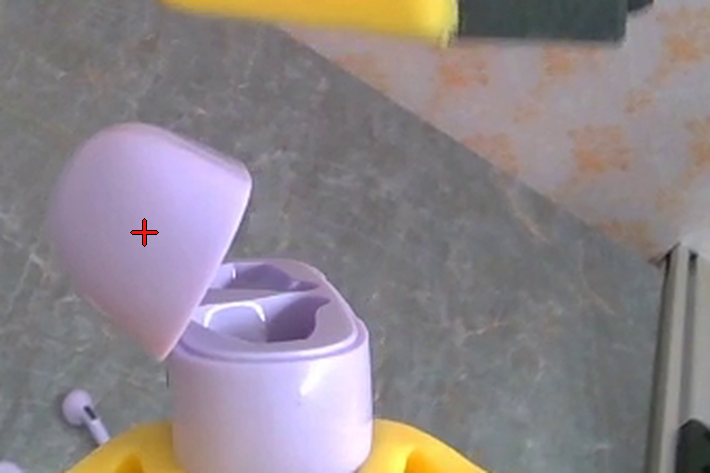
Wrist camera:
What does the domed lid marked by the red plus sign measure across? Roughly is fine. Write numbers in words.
two centimetres
